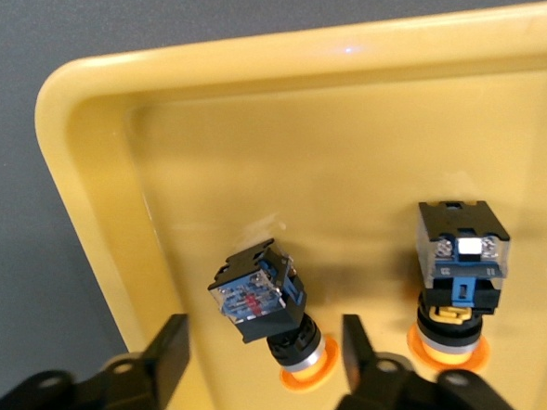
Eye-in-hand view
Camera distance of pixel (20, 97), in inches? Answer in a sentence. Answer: Pixel (20, 97) sits about 7.4 in away.
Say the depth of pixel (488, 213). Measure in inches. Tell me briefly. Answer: Estimated at 5.8 in.
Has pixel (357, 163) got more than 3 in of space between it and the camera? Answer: Yes.
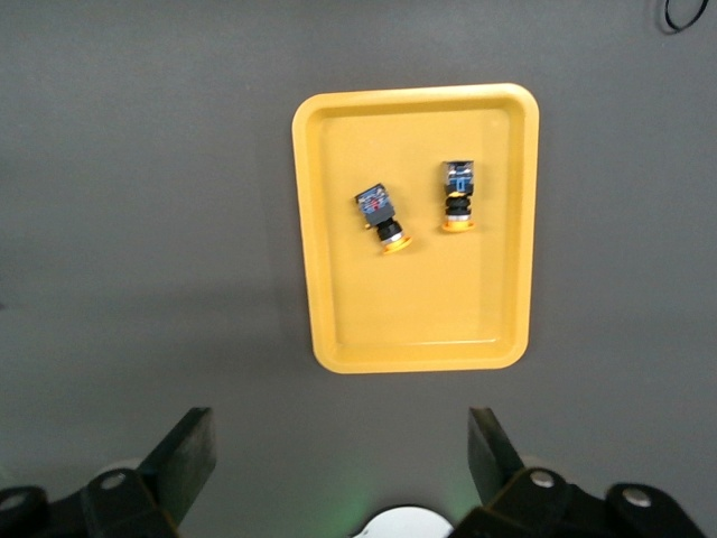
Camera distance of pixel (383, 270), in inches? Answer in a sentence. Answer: Pixel (383, 270) sits about 21.2 in away.
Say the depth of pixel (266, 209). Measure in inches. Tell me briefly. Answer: Estimated at 20.7 in.
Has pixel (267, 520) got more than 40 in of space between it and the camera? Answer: No.
